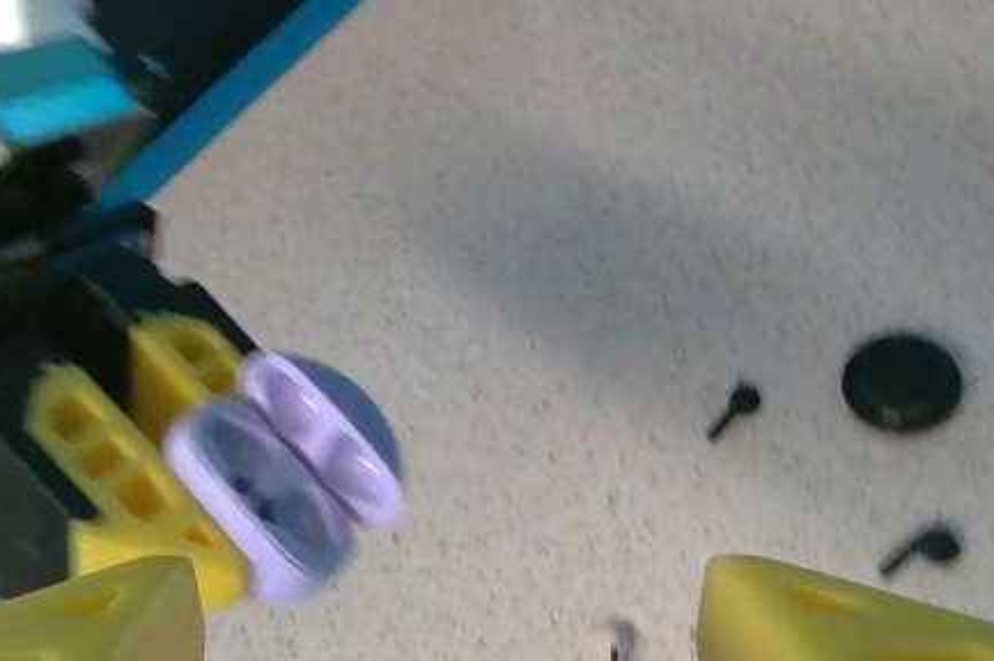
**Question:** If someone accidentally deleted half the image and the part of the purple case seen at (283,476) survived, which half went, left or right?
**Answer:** right

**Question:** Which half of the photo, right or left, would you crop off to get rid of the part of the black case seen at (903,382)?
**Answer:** right

